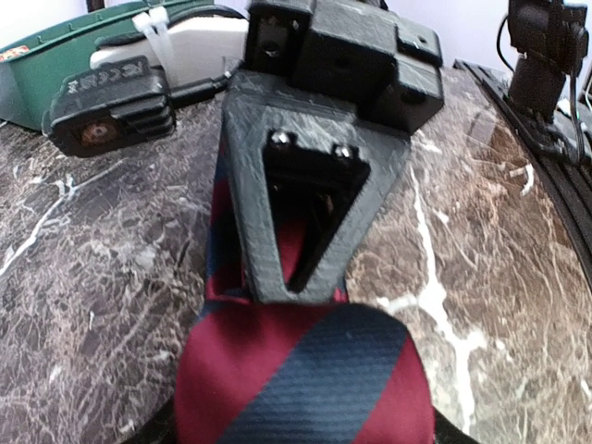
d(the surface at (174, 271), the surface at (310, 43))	10.8 centimeters
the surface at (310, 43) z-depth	8.1 centimeters
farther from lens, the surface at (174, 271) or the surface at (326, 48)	The surface at (174, 271)
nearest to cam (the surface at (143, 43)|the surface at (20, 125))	The surface at (143, 43)
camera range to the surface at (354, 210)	10.2 centimeters
